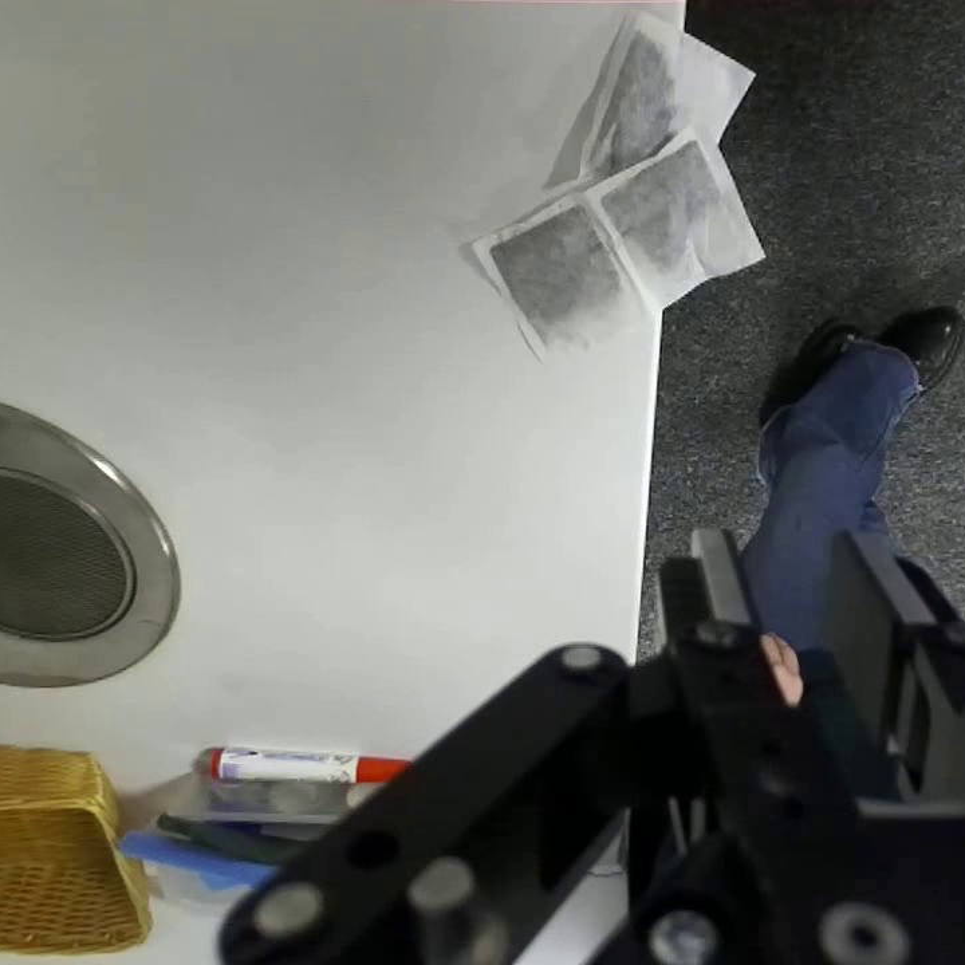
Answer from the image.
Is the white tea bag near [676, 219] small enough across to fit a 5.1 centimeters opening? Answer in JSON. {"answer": false}
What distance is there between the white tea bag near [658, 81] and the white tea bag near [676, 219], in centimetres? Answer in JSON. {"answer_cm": 6.5}
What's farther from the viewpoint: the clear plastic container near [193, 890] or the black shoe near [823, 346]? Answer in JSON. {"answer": "black shoe"}
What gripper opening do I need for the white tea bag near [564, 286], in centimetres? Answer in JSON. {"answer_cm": 6.0}
